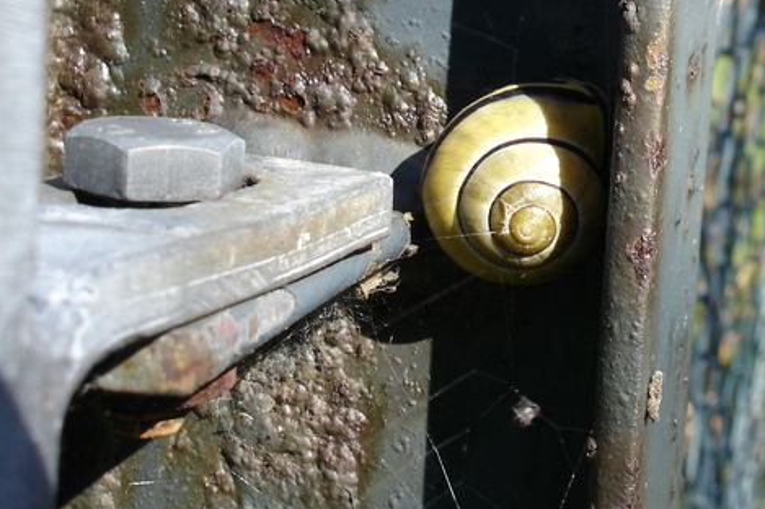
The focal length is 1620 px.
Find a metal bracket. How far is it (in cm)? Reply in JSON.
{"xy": [198, 274], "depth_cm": 14.0}
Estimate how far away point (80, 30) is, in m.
0.19
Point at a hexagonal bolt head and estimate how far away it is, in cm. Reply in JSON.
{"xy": [152, 159], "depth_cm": 14.8}
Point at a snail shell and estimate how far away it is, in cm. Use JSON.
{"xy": [519, 181], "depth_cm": 18.0}
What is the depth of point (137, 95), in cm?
19.1
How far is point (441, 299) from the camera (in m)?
0.19
